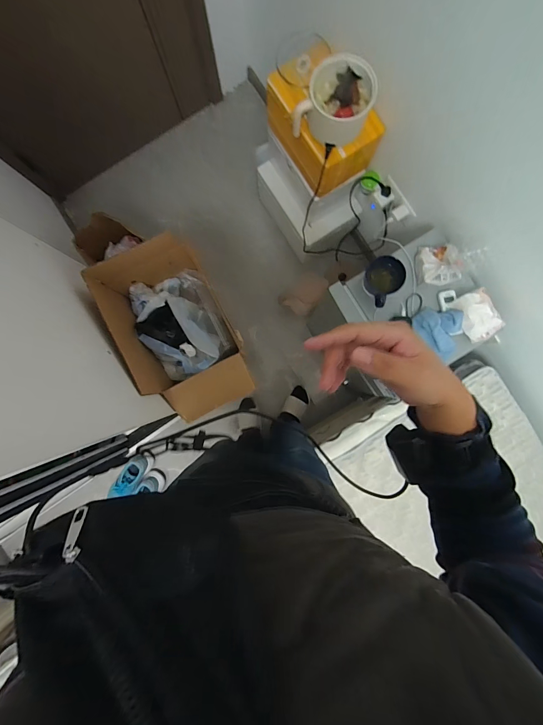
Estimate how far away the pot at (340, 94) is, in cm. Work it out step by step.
Edges: (359, 56), (317, 141)
Actual size: about 26.5 cm
Apparent size = sqrt((359 - 317)^2 + (141 - 56)^2) = 95 px
Focal length: about 330 px
Depth = focal length * actual size / apparent size = 330 * 26.5 / 95 = 92.1 cm
